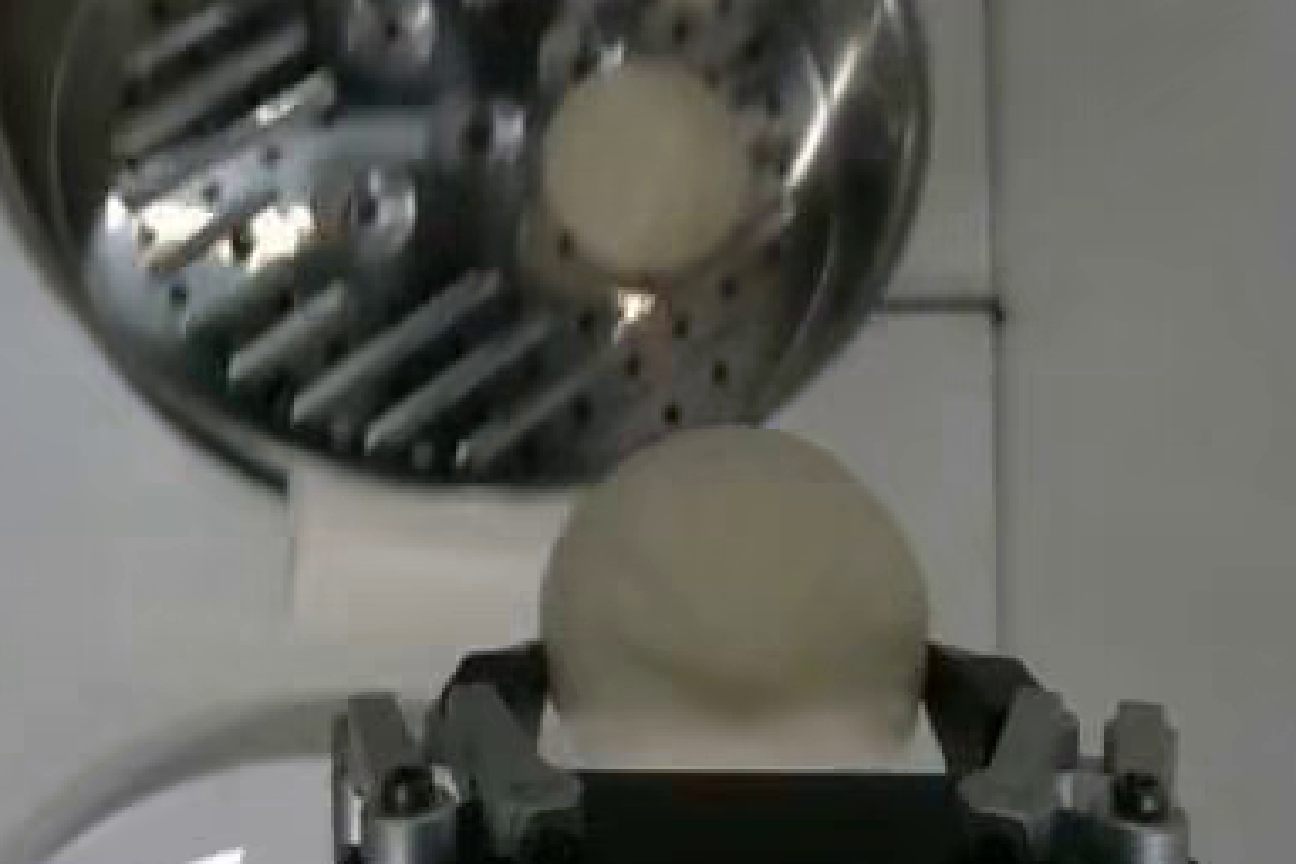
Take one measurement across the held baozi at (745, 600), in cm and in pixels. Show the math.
Physical size: about 7.9 cm
Edge pixels: (541, 600), (926, 600)
Size in pixels = 926 - 541 = 385 px
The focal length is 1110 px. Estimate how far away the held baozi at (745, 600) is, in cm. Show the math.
Distance = focal length * physical size / size in pixels = 1110 * 7.9 / 385 = 22.8 cm
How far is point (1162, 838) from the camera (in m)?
0.149
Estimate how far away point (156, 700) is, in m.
0.471
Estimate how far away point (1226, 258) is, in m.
0.675
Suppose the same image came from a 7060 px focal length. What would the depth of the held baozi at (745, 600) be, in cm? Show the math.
Distance = focal length * physical size / size in pixels = 7060 * 7.9 / 385 = 144.9 cm
